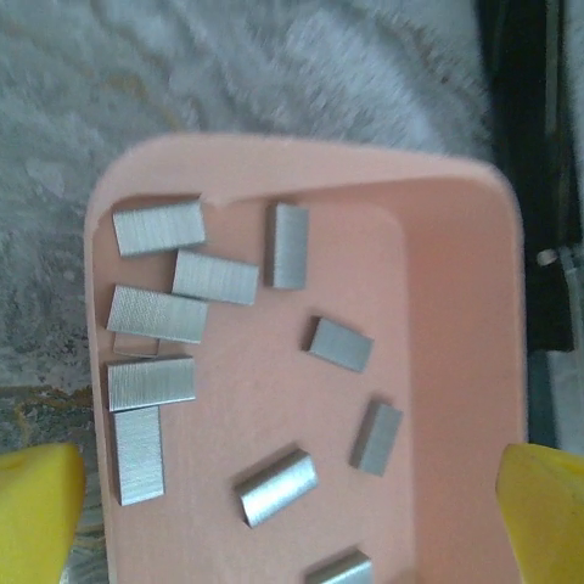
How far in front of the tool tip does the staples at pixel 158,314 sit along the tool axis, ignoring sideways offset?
0.048 m

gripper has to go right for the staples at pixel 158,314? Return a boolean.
false

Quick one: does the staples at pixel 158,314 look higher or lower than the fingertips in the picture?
higher

